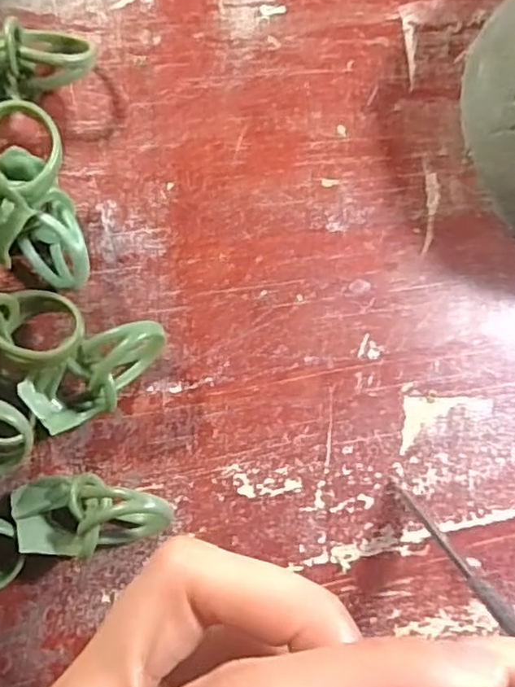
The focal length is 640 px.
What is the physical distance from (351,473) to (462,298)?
6.9cm

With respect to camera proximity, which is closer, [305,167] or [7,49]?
[7,49]

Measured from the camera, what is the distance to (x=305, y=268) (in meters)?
0.21

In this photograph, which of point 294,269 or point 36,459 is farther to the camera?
point 294,269

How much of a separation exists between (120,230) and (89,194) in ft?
0.05

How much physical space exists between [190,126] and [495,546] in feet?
0.55

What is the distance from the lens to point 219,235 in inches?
8.34

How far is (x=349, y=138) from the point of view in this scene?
22.7 centimetres

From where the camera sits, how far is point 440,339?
0.22 meters

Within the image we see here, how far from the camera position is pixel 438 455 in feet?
0.70

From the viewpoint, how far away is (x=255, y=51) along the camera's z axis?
22.7cm

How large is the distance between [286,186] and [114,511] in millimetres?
119

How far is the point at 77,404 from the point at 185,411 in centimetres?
3.4

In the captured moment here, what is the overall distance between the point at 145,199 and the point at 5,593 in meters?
0.13

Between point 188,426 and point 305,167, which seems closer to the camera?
point 188,426

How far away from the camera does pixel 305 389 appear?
207 millimetres

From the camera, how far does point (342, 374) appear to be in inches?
8.29

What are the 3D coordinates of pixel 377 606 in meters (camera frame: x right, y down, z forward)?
(0.037, 0.083, 0.197)

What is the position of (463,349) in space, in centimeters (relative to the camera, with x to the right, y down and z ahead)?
(6.5, 0.4, 22.1)

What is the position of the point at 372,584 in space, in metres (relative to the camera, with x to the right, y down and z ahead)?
(0.035, 0.076, 0.199)

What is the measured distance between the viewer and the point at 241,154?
0.22 meters
